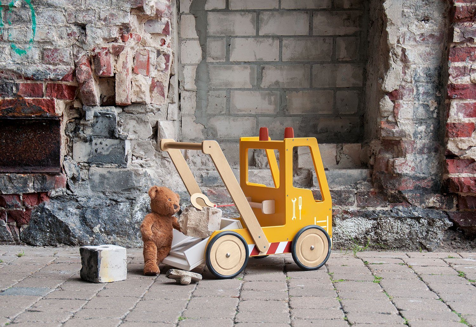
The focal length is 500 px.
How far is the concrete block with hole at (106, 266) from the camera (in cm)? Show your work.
Opposite edges: (81, 263), (126, 263)
Real size: about 26.7 cm
Apparent size = 126 - 81 = 45 px
Distance = focal length * real size / apparent size = 500 * 26.7 / 45 = 296.7 cm
